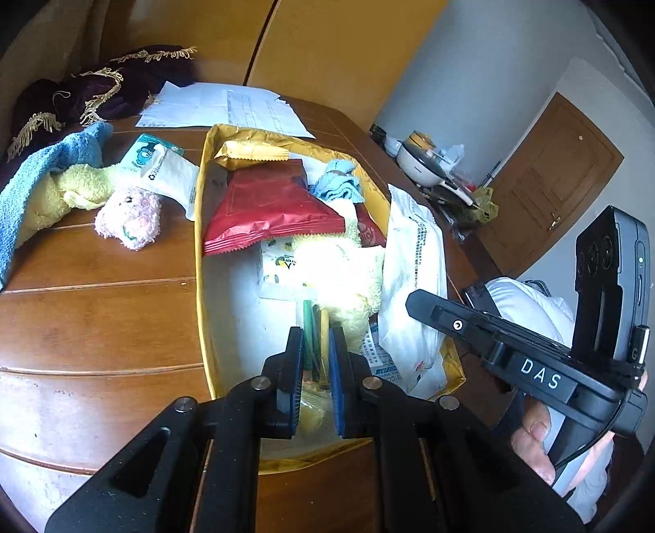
Prompt: Which is nearer to the camera, would you say: the fluffy yellow cloth at column 344, row 267 or the teal-and-white packet at column 164, row 172?
a. the fluffy yellow cloth b. the teal-and-white packet
Response: a. the fluffy yellow cloth

Prompt: What's the distance from my viewpoint to the gold foil pack at column 250, row 153?
a. 19 cm b. 31 cm
Response: a. 19 cm

Prompt: Would you say the red foil pack at column 270, row 205 sits under 7 cm away from the camera?
a. Yes b. No
Response: b. No

Prompt: Depth to the pink plush toy at column 129, row 217, please.
a. 7 cm b. 15 cm
Response: b. 15 cm

Prompt: Camera distance of the blue cloth at column 338, row 183?
a. 22 cm b. 30 cm c. 15 cm d. 11 cm
Response: a. 22 cm

Prompt: Between the pink plush toy at column 129, row 217 and the fluffy yellow cloth at column 344, row 267, how far is it?
a. 16 cm b. 7 cm c. 70 cm d. 33 cm
Response: a. 16 cm

